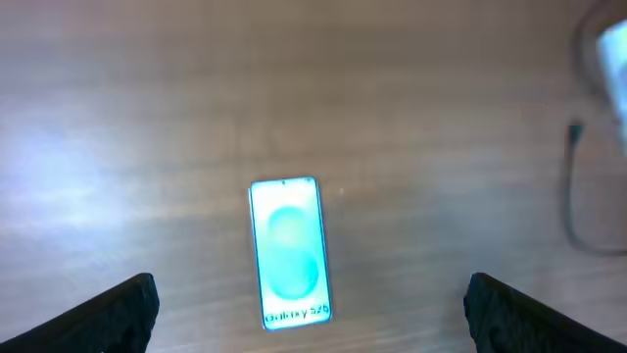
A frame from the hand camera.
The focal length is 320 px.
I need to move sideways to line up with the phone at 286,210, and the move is 1 inch to the left.
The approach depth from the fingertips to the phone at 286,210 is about 9 inches.
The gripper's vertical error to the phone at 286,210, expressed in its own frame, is 4 inches down.
